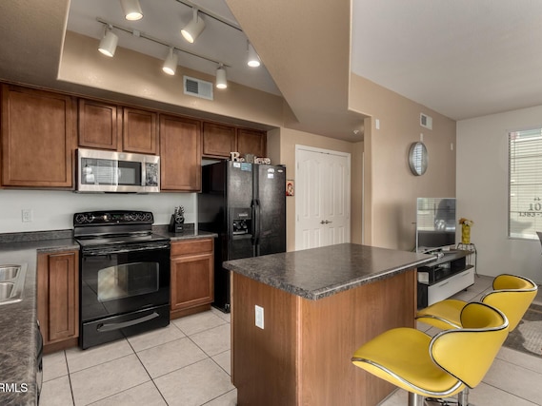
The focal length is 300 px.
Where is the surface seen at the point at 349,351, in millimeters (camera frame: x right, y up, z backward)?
(441, -841, -1690)

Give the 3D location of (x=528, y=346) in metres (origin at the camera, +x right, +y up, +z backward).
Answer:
(2.34, -1.31, -2.75)

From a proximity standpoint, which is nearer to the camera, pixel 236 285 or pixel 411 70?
pixel 236 285

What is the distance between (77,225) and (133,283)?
0.85 m

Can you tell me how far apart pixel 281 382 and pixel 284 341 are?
0.22 m

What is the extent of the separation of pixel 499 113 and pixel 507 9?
3.43m

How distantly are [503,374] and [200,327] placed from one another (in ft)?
8.69

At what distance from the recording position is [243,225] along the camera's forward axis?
3640 mm

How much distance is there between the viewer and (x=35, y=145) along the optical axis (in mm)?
2626

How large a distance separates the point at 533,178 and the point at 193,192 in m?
5.32

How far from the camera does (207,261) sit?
347cm

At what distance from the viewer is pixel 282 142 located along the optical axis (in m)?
4.21

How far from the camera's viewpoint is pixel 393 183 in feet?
13.7

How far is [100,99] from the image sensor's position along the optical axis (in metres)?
2.93

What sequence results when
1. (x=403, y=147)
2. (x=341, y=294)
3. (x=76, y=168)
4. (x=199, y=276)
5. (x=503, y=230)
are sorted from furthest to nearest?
1. (x=503, y=230)
2. (x=403, y=147)
3. (x=199, y=276)
4. (x=76, y=168)
5. (x=341, y=294)

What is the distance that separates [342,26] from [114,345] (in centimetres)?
334

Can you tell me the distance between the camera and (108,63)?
109 inches

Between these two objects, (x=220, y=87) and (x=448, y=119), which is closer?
(x=220, y=87)

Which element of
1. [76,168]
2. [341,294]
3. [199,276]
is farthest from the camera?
[199,276]

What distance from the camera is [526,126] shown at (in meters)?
4.89

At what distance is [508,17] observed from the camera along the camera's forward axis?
2.48m

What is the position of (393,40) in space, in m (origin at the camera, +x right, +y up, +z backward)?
(1.15, 1.52, -2.80)

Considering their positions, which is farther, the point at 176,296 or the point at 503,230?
the point at 503,230
